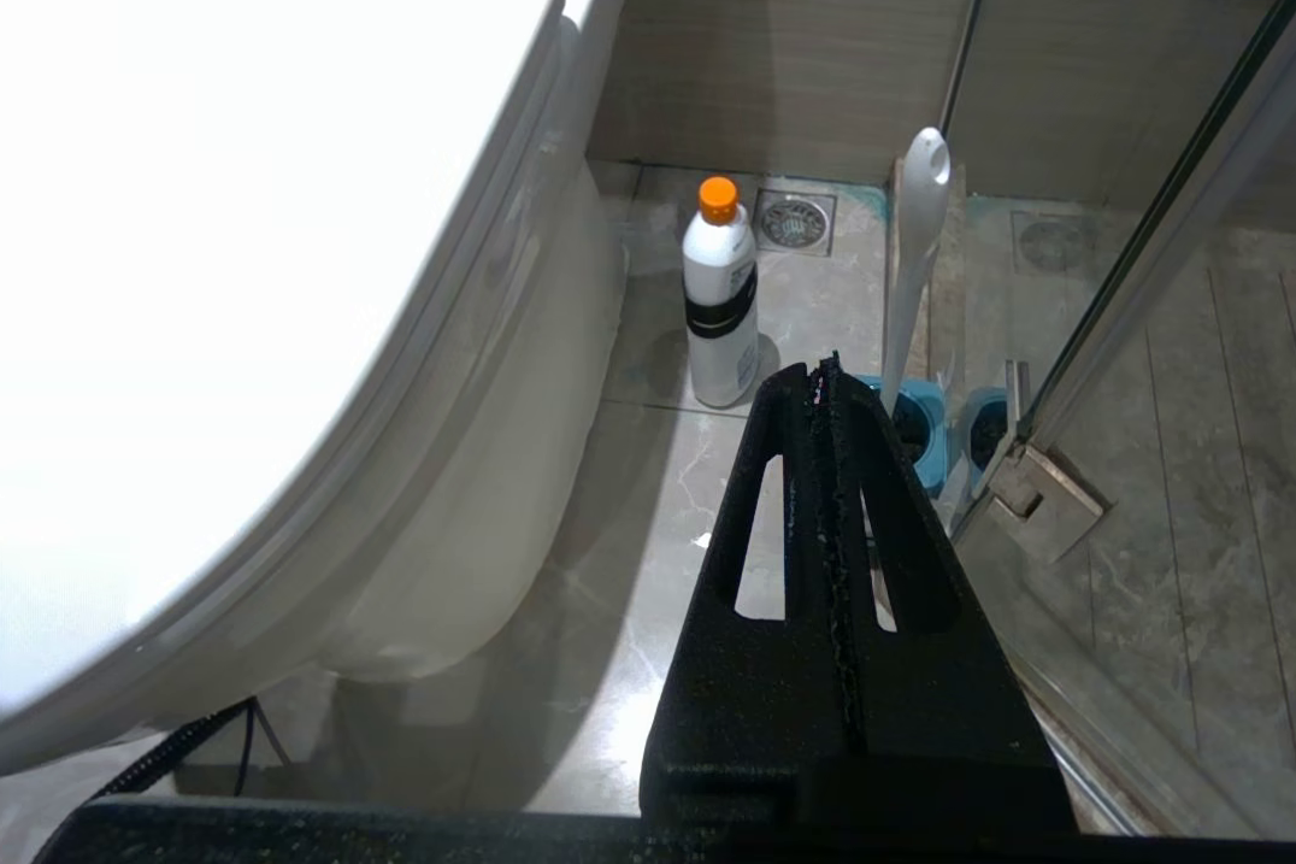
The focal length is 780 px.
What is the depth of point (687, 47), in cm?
85.1
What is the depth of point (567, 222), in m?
0.627
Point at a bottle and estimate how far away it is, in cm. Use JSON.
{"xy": [720, 241], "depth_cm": 64.1}
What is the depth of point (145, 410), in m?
0.319
